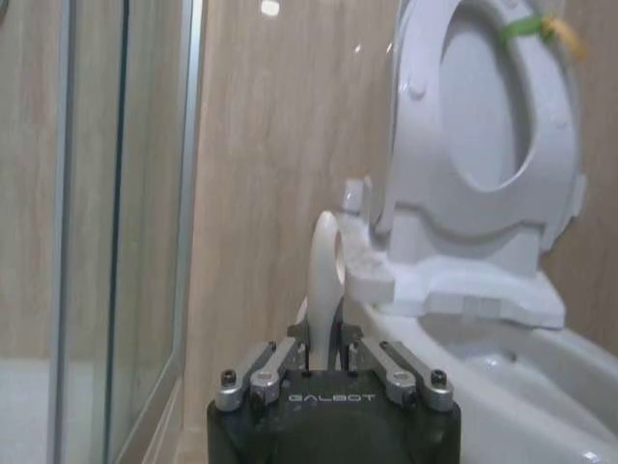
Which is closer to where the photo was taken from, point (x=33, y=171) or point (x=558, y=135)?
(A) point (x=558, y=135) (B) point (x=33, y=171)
A
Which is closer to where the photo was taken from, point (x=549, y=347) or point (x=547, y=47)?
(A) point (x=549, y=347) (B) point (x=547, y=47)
A
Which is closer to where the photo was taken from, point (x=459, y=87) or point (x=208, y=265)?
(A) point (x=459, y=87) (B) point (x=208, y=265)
A
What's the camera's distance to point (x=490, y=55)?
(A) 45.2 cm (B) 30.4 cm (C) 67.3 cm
C
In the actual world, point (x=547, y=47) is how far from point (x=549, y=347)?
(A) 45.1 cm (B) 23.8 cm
A
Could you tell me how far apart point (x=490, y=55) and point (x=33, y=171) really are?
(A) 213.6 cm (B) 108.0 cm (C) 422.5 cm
B
